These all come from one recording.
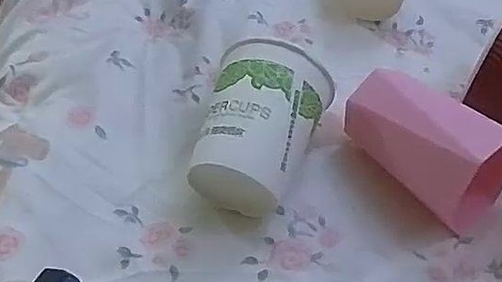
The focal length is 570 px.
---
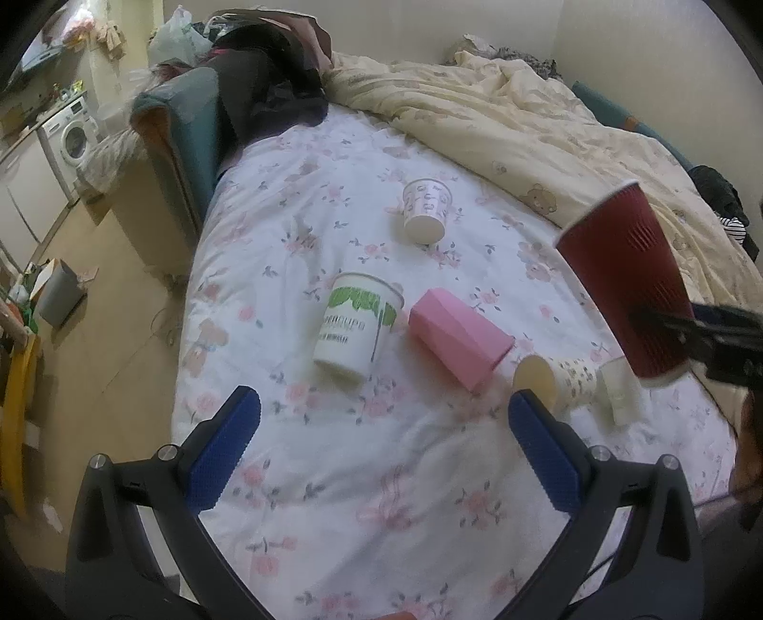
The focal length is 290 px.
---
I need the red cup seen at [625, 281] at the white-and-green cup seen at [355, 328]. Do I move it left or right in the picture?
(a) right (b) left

b

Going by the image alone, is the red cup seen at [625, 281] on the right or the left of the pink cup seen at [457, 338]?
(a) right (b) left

a

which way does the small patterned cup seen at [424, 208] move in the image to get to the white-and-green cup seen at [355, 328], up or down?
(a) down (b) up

a

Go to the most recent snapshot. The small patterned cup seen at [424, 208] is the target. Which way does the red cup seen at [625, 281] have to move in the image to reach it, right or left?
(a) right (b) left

b

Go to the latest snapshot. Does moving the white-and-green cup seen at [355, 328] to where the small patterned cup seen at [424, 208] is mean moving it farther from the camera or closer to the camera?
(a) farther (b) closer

a

